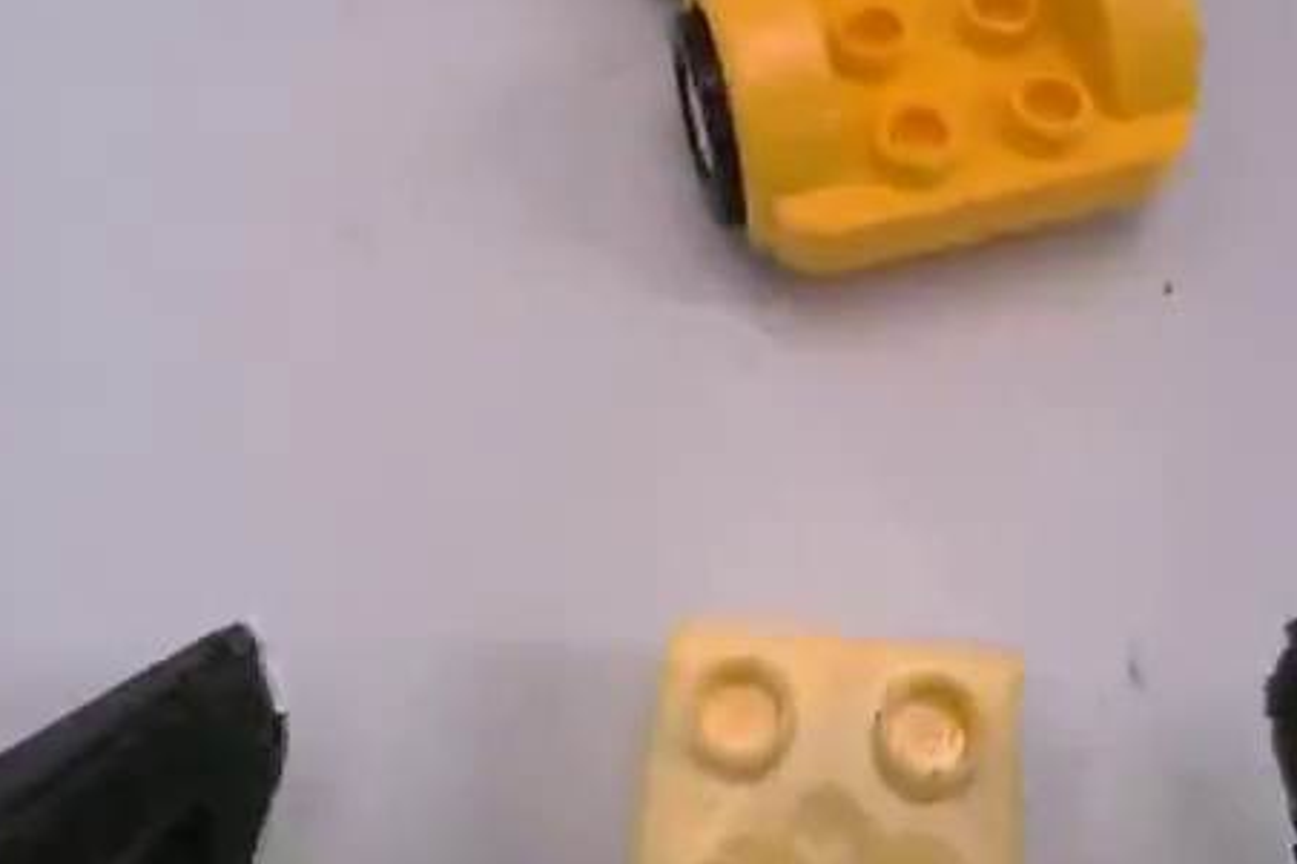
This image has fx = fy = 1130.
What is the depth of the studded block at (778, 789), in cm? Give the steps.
Real span ≈ 3.1 cm
Opposite edges: (644, 789), (1020, 789)
Span in pixels = 1020 − 644 = 376 px
Distance from the camera = focal length × real span / span in pixels = 1130 × 3.1 / 376 = 9.3 cm
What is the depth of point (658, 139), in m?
0.16
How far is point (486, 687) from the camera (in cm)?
11.8
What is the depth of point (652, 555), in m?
0.12
